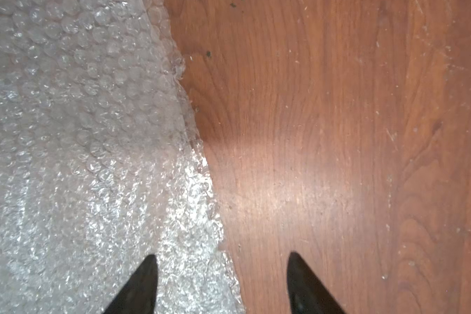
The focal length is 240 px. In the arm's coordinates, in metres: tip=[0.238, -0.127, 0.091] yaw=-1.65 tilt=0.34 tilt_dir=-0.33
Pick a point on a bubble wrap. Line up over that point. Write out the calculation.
Bubble wrap: pixel (51, 173)
Where the gripper would land: (216, 184)
Offset right in the image ~ -0.109 m
Offset up in the image ~ 0.012 m
Image right, in the arm's axes = (cos(yaw), sin(yaw)) = (cos(-1.65), sin(-1.65)) = (-0.079, -0.997)
Image up, in the arm's axes = (-sin(yaw), cos(yaw)) = (0.997, -0.079)
Move = offset right * image right + offset up * image up = -0.109 * (-0.079, -0.997) + 0.012 * (0.997, -0.079) = (0.021, 0.108) m
New position = tip + move = (0.238, -0.127) + (0.021, 0.108) = (0.259, -0.019) m
Length of the move = sqrt(0.021**2 + 0.108**2) = 0.110 m
Already lined up (within 0.02 m)? 0.110 >= 0.02, so no
